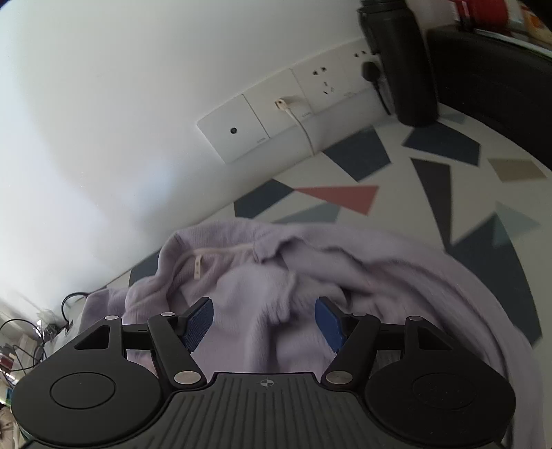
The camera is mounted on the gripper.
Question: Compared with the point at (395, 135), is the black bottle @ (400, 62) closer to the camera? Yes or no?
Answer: Yes.

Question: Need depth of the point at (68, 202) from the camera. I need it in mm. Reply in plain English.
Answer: The depth of the point at (68, 202) is 422 mm.

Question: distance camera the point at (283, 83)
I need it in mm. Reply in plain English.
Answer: The point at (283, 83) is at a depth of 355 mm.

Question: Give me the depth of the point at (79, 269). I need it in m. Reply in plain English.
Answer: The point at (79, 269) sits 0.53 m from the camera.

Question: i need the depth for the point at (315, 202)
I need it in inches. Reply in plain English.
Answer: The range from the camera to the point at (315, 202) is 14 in.

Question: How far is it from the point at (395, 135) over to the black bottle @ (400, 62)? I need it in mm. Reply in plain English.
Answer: A string stretched from the point at (395, 135) to the black bottle @ (400, 62) would measure 127 mm.

